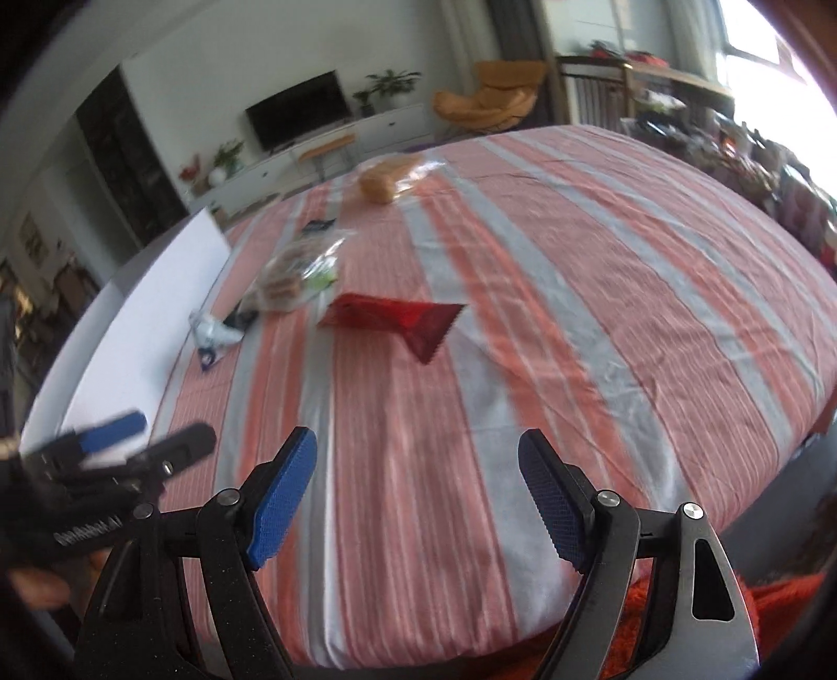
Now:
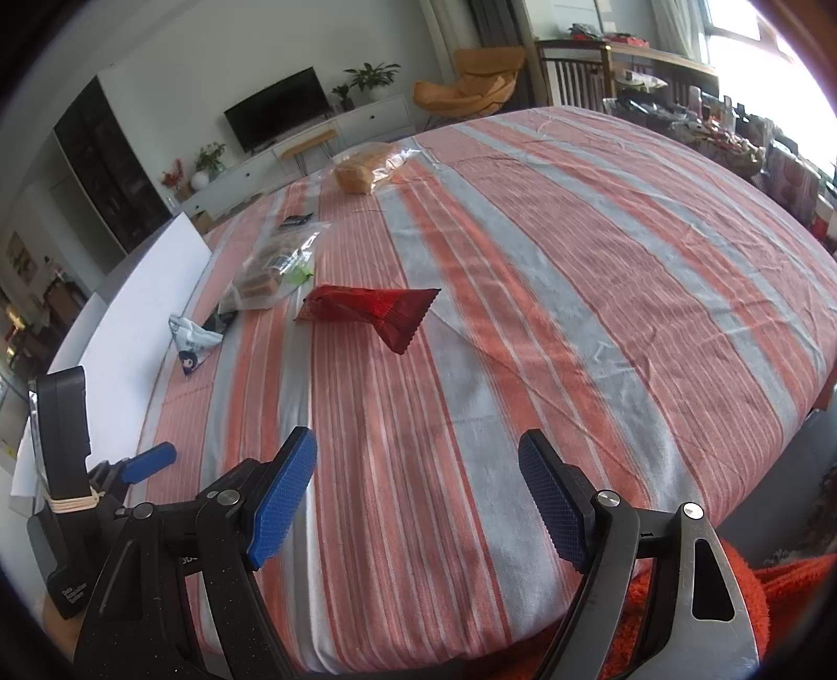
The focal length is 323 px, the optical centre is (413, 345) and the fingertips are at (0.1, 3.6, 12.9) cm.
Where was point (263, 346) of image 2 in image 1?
[285, 347]
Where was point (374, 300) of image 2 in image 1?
[402, 311]
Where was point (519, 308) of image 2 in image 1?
[537, 326]
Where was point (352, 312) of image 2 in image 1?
[380, 322]
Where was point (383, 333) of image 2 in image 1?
[410, 344]
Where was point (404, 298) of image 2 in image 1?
[431, 311]
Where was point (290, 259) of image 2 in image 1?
[314, 264]
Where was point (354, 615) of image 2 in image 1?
[368, 611]
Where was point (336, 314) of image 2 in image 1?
[361, 321]
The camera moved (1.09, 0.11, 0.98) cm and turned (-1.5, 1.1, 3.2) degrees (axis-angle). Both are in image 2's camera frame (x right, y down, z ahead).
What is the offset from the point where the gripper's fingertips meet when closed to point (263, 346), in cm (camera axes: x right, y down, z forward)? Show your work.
In image 1: (285, 347)
Lens distortion: too large to triangulate
Depth by eye ~ 26.0 cm
Right of the camera ~ -13.0 cm
Down from the camera ~ 0.0 cm
From the fingertips = (right, down, depth) - fingertips = (-13.0, 0.0, 26.0) - (0.1, 3.6, 12.9) = (-13.1, -3.6, 13.1) cm
Between the fingers? no
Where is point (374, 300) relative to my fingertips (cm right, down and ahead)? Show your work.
In image 1: (402, 311)
Lens distortion: small
Corrected for the turn = (402, 311) rotated by (1.5, -1.1, -3.2) degrees = (394, 303)
Parallax in x = 394 - 374 = 20 px
Pixels from centre = 394 - 413 = -19 px
Depth = (focal length * move right - pixels from centre * move ahead) / parallax = (323 * 1.09 - (-19) * 0.98) / 20 = (352.07 - (-18.62)) / 20 = 370.69 / 20 = 18.5 cm
Right of the camera = (x - centre x) * depth / focal length = (374 - 413) * 18.5 / 323 = -2.2 cm
Down from the camera = (y - centre y) * depth / focal length = (300 - 345) * 18.5 / 323 = -2.6 cm
From the fingertips = (right, down, depth) - fingertips = (-2.2, -2.6, 18.5) - (0.1, 3.6, 12.9) = (-2.3, -6.2, 5.6) cm
Between the fingers? no
